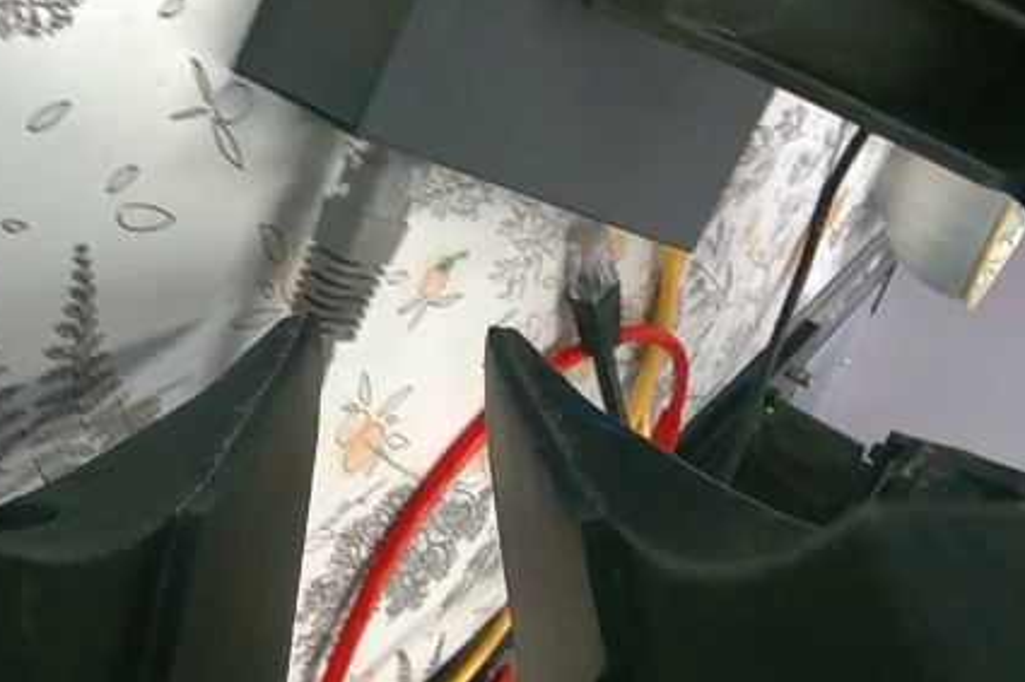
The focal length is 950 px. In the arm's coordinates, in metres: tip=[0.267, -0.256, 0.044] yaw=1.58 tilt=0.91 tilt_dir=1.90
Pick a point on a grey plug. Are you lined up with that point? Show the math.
Grey plug: at (358, 203)
Where the gripper would land if lowered straight down: (280, 276)
Error right in the image ≈ 0.004 m
Error up in the image ≈ 0.021 m
Image right, in the arm's axes = (cos(yaw), sin(yaw)) = (cos(1.58), sin(1.58)) = (-0.009, 1.000)
Image up, in the arm's axes = (-sin(yaw), cos(yaw)) = (-1.000, -0.009)
Move = error right · image right + error up · image up = 0.004 · (-0.009, 1.000) + 0.021 · (-1.000, -0.009) = (-0.021, 0.004) m
New position = tip + move = (0.267, -0.256) + (-0.021, 0.004) = (0.246, -0.252) m
Length of the move = √((-0.021)² + 0.004²) = 0.021 m
Lined up (within 0.02 m)? 0.021 ≥ 0.02, so no
